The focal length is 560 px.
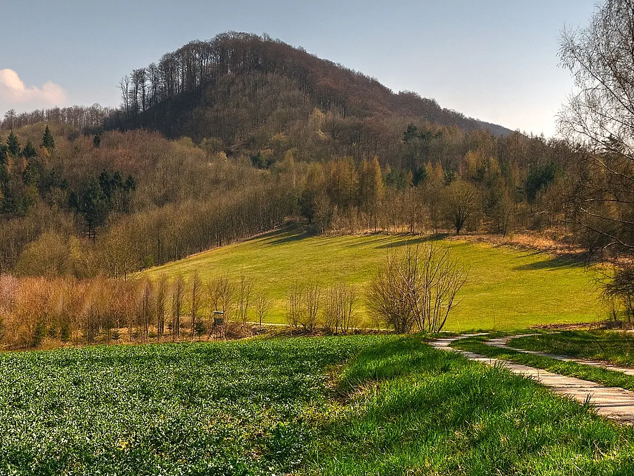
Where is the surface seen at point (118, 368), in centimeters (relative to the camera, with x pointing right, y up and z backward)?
(-878, -576, -2344)

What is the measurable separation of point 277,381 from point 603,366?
32.0ft

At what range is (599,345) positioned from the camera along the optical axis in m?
23.9

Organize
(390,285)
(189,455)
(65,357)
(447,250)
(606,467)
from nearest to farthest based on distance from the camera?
1. (606,467)
2. (189,455)
3. (65,357)
4. (390,285)
5. (447,250)

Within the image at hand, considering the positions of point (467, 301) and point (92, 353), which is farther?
point (467, 301)

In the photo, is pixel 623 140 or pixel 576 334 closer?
pixel 623 140

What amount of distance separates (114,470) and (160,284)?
56.6m

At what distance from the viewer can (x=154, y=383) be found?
19139mm

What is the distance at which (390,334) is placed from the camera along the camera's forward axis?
1763 inches

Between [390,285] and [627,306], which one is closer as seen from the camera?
[627,306]

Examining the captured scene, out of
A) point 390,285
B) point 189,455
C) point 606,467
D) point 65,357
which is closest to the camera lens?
point 606,467

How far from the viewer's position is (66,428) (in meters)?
12.5

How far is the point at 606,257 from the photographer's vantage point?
24.2 metres

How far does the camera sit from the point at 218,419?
1335cm

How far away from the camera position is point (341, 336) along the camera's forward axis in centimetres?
4154

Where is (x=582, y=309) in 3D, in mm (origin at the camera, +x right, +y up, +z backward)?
(27847, -7957, -63392)

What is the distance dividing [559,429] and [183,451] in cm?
673

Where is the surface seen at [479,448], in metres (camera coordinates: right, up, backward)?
(2.27, -2.99, -8.01)

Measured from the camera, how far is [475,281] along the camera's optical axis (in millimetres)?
74604

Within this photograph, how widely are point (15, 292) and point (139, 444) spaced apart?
5249 centimetres

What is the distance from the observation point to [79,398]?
16.6 m

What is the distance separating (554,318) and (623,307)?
7801 mm

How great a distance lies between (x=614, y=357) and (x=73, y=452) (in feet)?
54.5
